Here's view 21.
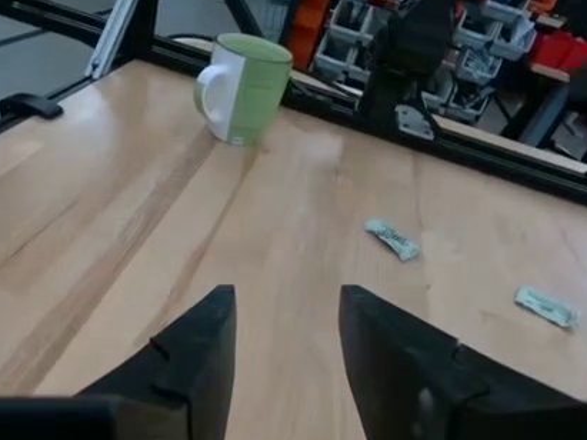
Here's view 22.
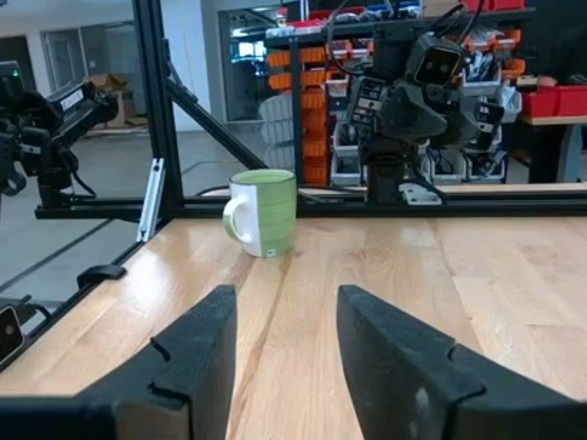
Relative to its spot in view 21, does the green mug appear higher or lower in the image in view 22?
lower
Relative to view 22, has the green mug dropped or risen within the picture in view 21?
risen
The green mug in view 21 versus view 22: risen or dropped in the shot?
risen
